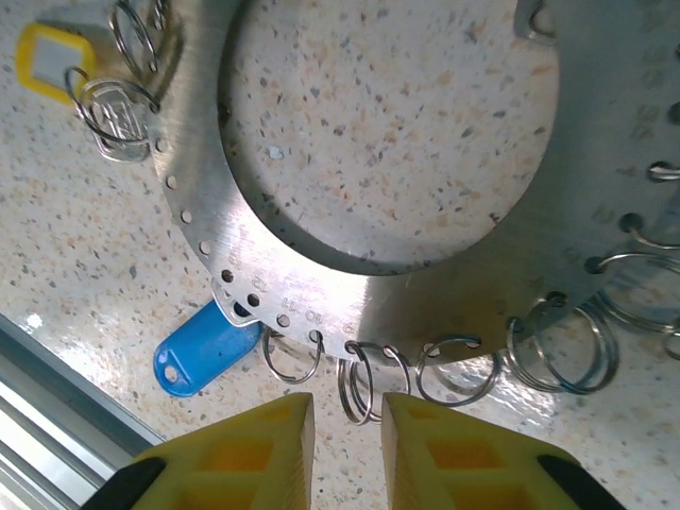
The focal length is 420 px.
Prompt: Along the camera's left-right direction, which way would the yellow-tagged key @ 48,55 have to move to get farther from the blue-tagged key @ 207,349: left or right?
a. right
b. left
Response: b. left

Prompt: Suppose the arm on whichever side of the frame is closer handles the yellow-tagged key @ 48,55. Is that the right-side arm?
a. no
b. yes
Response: a. no

